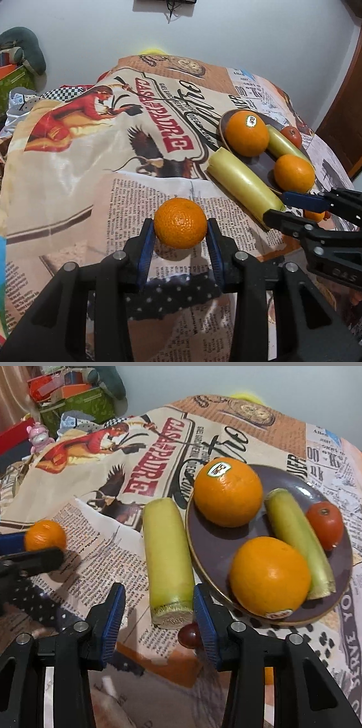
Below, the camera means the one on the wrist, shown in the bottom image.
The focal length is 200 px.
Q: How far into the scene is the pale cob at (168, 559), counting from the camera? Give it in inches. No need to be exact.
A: 6 in or so.
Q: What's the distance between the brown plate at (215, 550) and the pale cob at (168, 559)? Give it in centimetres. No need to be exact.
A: Close to 5 cm.
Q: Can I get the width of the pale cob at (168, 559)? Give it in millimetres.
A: The pale cob at (168, 559): about 34 mm.
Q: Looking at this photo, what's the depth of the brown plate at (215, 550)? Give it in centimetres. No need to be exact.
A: About 17 cm from the camera.
